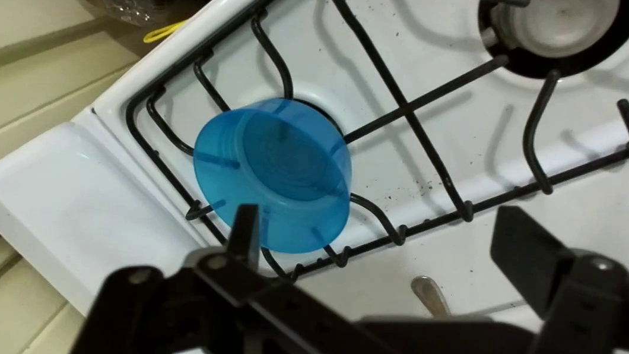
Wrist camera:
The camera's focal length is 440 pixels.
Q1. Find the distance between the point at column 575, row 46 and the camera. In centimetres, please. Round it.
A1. roughly 29 centimetres

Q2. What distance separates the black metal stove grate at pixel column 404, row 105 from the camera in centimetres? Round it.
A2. roughly 31 centimetres

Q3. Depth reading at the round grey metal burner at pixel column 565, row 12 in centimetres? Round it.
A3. roughly 29 centimetres

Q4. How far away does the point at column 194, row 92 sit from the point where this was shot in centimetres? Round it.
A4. roughly 39 centimetres

